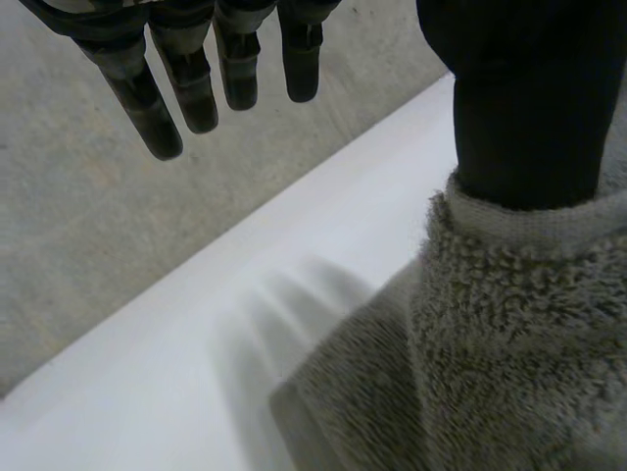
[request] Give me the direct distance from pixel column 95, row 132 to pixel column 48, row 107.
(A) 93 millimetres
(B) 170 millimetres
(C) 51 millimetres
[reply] C
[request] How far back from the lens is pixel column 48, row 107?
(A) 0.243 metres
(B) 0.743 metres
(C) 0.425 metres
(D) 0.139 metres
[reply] C
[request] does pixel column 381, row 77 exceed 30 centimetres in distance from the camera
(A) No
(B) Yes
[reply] B
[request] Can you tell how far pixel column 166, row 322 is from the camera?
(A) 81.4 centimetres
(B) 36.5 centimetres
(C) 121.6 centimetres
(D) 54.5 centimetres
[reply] B
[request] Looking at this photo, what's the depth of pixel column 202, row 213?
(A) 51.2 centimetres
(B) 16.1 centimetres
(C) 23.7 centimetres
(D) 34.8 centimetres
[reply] A
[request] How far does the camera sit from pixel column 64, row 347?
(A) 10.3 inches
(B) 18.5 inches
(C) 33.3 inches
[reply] B
